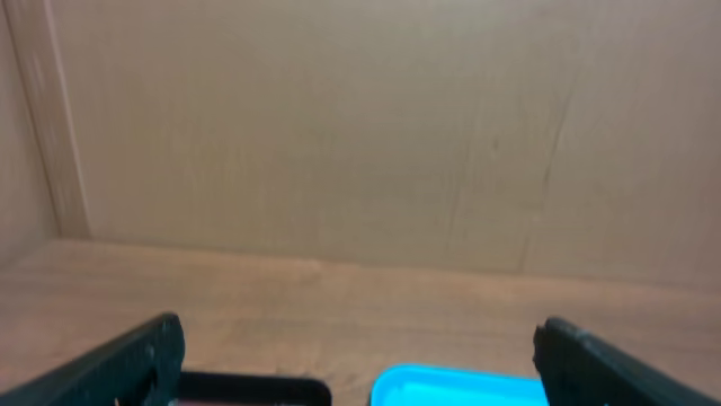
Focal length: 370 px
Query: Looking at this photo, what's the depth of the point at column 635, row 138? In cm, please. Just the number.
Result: 58.2
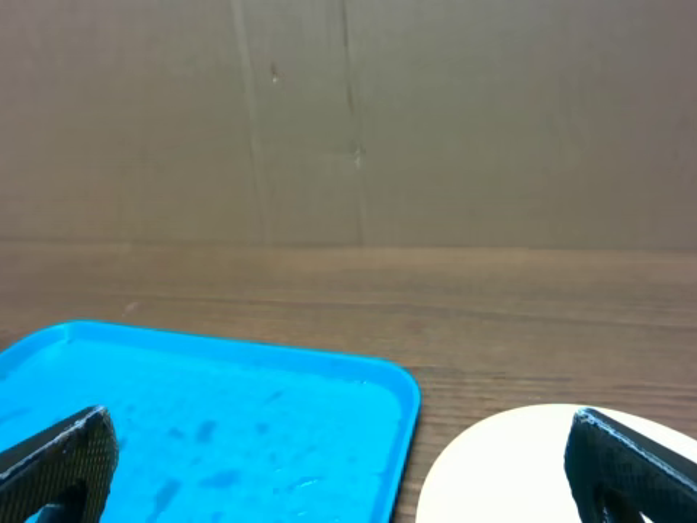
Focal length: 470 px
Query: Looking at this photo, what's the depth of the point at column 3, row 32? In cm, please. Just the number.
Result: 66.0
